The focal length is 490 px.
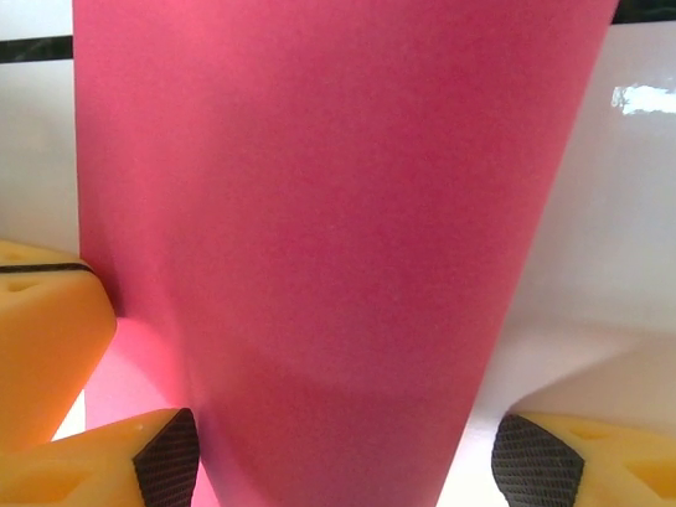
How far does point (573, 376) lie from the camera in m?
0.080

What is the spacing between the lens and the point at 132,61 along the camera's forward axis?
0.253 ft

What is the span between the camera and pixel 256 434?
9.5cm

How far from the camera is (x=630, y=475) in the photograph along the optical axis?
6.4 cm

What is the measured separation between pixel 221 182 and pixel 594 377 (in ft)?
0.222

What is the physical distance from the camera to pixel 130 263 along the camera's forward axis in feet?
0.309

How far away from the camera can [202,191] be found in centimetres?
8.0

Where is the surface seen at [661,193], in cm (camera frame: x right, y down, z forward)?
(4.5, -0.8, 6.6)

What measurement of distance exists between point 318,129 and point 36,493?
0.066 meters

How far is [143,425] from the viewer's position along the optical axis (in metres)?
0.081

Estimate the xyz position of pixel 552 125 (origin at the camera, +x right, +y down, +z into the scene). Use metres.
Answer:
(0.028, -0.017, 0.064)

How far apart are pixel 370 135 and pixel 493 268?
26mm

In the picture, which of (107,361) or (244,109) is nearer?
(244,109)

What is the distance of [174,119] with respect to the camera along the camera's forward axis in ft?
0.254

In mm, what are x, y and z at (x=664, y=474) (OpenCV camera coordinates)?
(47, 32, 69)

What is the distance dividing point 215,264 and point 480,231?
44mm

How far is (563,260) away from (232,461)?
0.075m

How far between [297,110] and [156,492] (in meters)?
0.062

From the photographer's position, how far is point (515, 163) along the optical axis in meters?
0.065

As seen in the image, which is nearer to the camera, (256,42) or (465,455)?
(256,42)

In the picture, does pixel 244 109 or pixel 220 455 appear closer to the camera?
pixel 244 109
